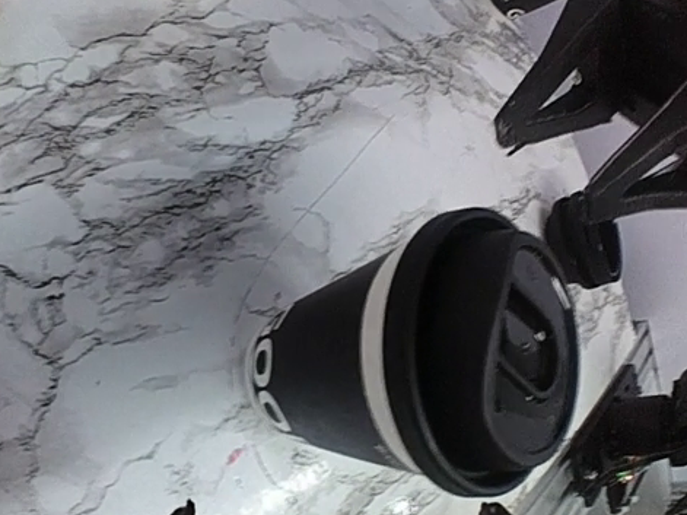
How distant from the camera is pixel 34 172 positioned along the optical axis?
0.564 ft

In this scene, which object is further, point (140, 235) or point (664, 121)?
point (140, 235)

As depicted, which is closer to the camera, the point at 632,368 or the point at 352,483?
the point at 352,483

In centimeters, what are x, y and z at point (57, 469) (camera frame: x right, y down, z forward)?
(-10.7, 7.8, 15.1)

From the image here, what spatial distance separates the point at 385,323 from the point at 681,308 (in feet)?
2.031

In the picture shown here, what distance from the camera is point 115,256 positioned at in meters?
0.187

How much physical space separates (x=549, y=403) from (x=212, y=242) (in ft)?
0.508

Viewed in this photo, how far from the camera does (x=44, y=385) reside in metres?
0.157

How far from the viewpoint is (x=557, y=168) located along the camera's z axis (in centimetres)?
48.5

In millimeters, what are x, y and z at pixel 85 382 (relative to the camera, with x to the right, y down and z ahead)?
(-99, 47, 167)

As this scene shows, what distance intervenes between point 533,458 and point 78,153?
20.5cm

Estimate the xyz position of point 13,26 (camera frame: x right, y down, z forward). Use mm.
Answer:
(-150, -108, 175)

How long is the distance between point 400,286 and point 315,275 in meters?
0.124

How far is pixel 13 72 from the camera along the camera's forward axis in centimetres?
17.2

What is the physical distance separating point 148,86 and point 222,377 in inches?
5.52

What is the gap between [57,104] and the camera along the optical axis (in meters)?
0.183

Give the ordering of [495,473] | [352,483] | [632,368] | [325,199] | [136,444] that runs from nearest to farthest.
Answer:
1. [495,473]
2. [136,444]
3. [352,483]
4. [325,199]
5. [632,368]

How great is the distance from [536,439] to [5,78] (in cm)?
24.5

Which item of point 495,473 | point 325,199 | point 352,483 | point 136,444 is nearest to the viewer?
point 495,473

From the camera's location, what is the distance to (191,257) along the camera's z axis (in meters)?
0.209

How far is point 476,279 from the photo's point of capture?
12.6 centimetres

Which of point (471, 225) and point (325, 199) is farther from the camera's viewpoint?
point (325, 199)

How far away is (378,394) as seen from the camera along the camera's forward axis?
12.8cm
